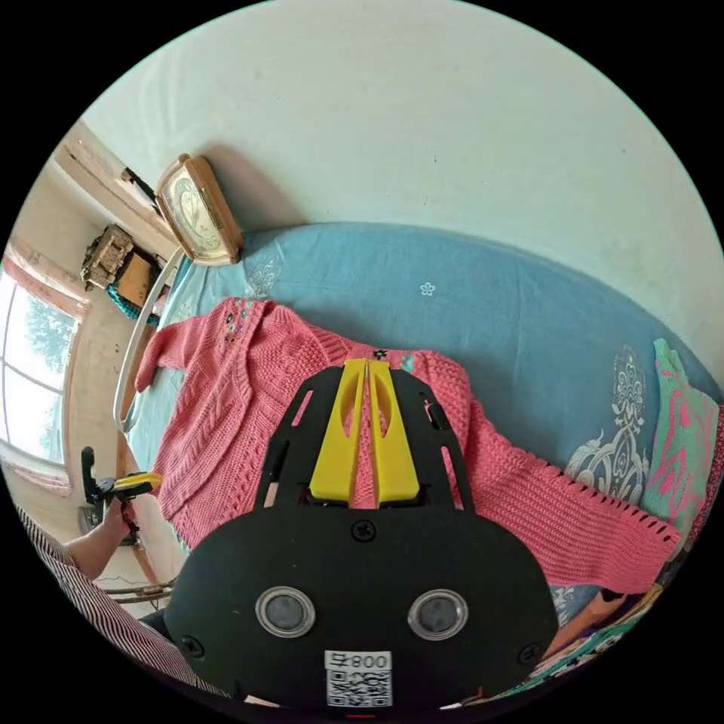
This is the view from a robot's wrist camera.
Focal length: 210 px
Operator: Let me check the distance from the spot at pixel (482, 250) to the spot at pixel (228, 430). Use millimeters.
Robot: 471 millimetres
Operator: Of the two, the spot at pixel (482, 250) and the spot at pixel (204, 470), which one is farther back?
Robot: the spot at pixel (204, 470)
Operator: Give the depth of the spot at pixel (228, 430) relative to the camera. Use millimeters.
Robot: 293 millimetres
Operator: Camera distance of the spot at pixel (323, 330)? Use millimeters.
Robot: 262 millimetres
